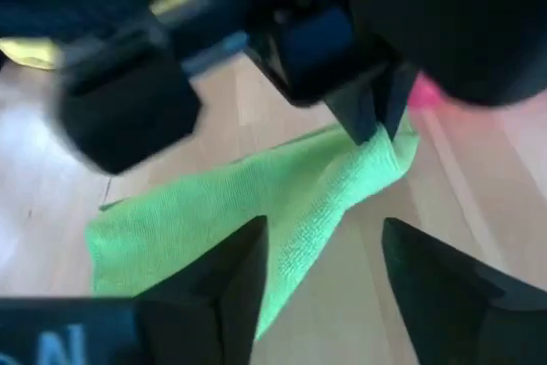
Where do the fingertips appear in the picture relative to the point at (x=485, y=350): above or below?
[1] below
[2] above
2
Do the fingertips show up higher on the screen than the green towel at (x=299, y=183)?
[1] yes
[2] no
2
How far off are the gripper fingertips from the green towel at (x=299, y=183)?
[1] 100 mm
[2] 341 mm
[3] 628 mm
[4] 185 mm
4
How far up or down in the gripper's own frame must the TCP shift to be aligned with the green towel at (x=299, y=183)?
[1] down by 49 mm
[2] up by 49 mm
1
